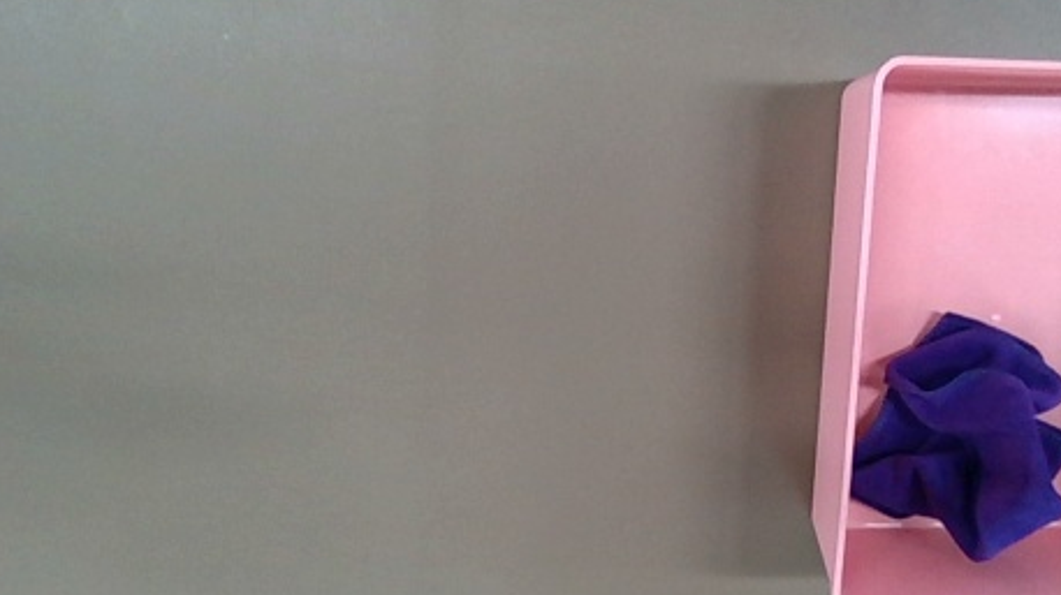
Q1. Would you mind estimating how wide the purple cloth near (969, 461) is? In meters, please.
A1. That'd be about 0.115 meters.

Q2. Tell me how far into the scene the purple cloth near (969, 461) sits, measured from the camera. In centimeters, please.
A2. Maybe 57.9 centimeters.

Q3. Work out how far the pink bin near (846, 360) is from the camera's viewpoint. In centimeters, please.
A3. I'd say 51.0 centimeters.

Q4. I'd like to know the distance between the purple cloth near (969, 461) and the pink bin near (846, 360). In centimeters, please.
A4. About 13.7 centimeters, straight-line.

